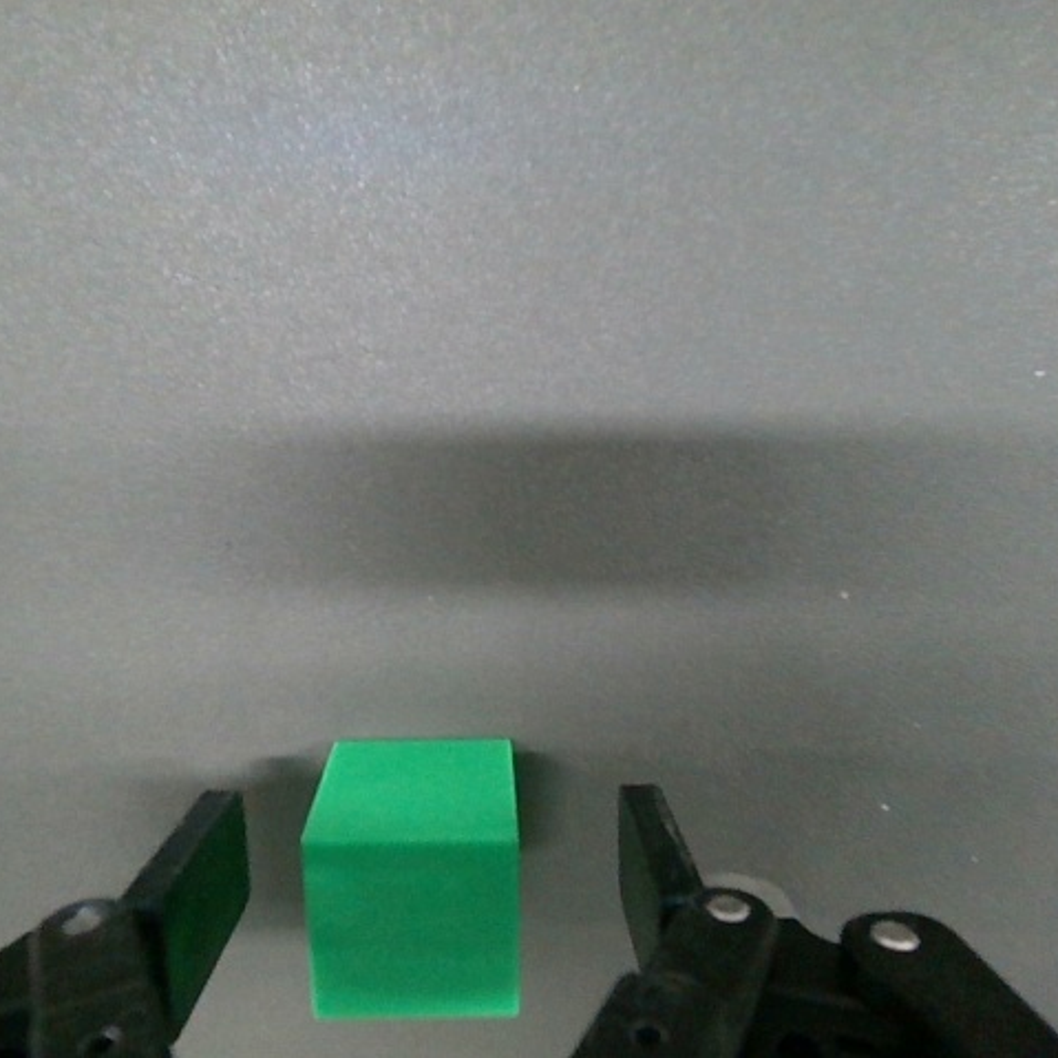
Determine the physical width of the green cube. Give it in millimeters. Answer: 34 mm
What's the depth of the green cube in this frame, in millimeters? Answer: 135 mm
